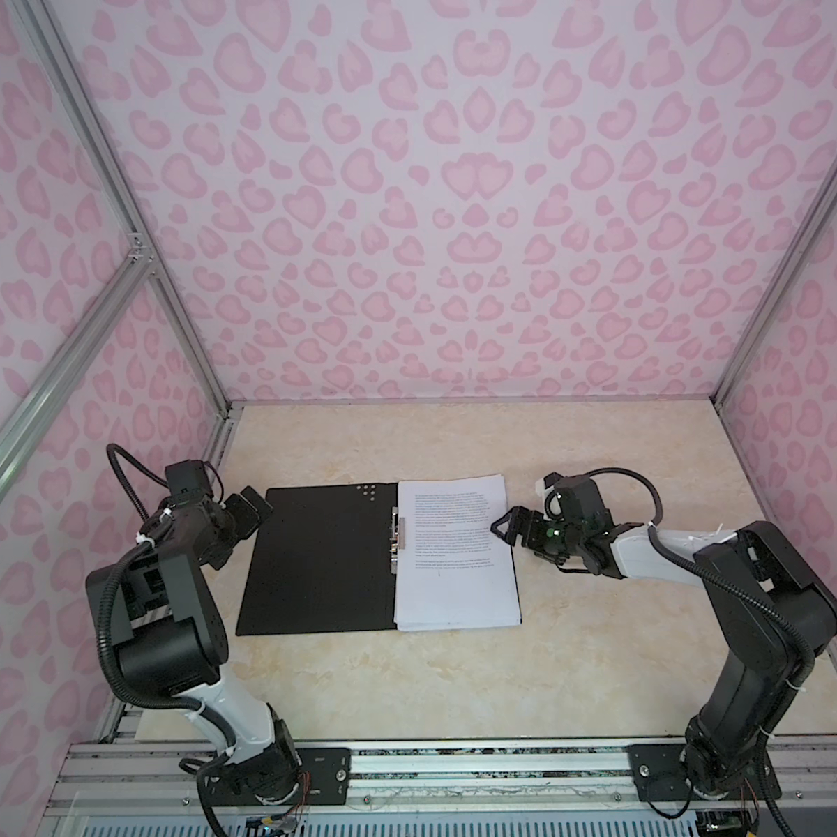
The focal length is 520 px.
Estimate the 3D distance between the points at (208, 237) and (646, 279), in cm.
83.7
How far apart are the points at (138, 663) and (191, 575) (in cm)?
8.4
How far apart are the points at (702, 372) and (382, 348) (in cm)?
74.3
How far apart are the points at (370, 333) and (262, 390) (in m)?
0.318
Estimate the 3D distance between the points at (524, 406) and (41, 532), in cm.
92.4
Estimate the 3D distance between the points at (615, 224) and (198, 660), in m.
0.934
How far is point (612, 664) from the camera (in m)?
0.852
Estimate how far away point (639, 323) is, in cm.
111.5
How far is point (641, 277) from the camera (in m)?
1.028
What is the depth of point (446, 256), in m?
0.997
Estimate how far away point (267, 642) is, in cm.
88.2
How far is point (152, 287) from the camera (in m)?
0.997
